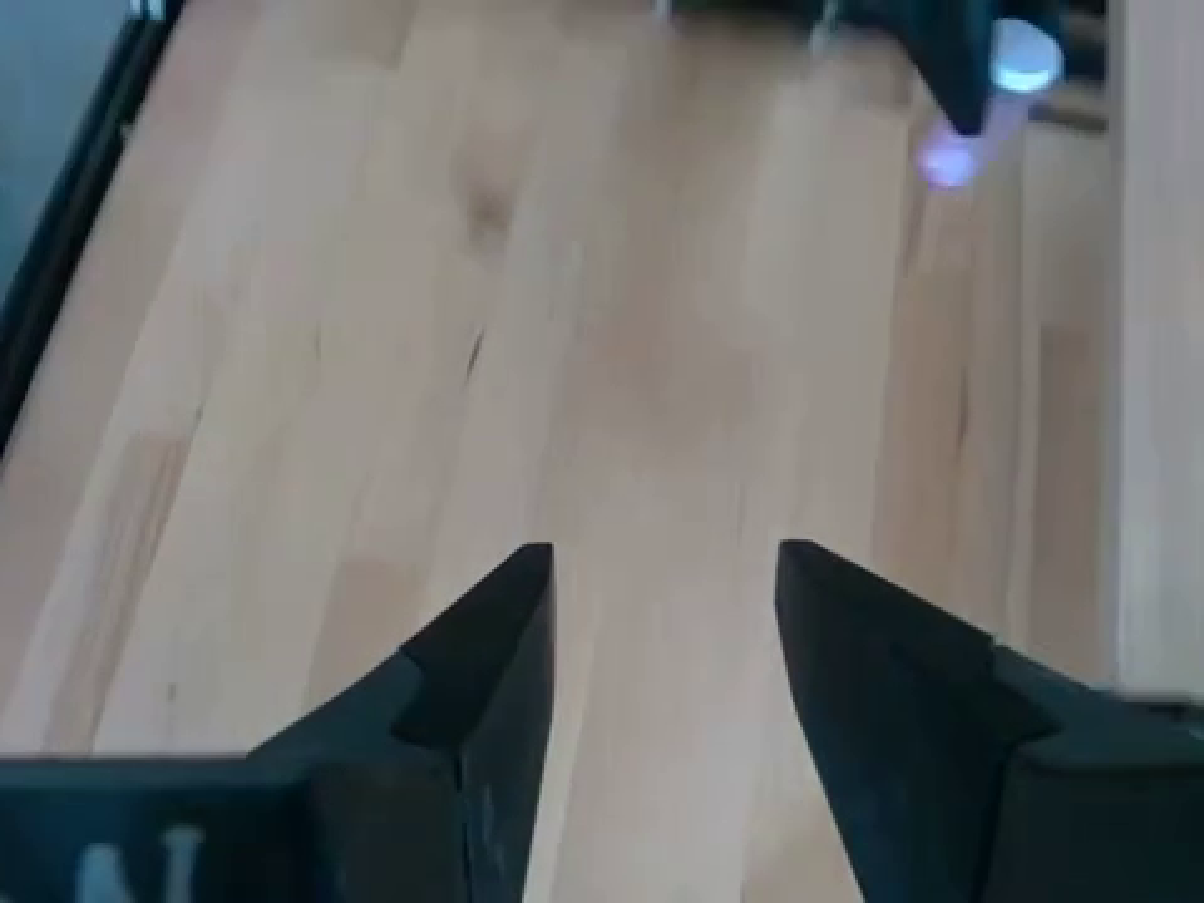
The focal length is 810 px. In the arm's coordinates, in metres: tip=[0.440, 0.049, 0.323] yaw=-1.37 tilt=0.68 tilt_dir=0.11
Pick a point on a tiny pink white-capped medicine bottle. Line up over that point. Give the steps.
Tiny pink white-capped medicine bottle: at (1024, 71)
Spot straight below the gripper: (561, 681)
Gap right in the picture: about 0.150 m
Gap up in the picture: about 0.196 m
Picture right, in the arm's axes = (cos(yaw), sin(yaw)) = (cos(-1.37), sin(-1.37)) = (0.199, -0.980)
Picture up, in the arm's axes = (-sin(yaw), cos(yaw)) = (0.980, 0.199)
Move = gap right * picture right + gap up * picture up = 0.150 * (0.199, -0.980) + 0.196 * (0.980, 0.199) = (0.222, -0.108) m
Goal = tip + move = (0.440, 0.049) + (0.222, -0.108) = (0.662, -0.059) m
Distance to move = sqrt(0.222^2 + (-0.108)^2) = 0.247 m
Lined up before moving (within 0.02 m)? 0.247 >= 0.02, so no
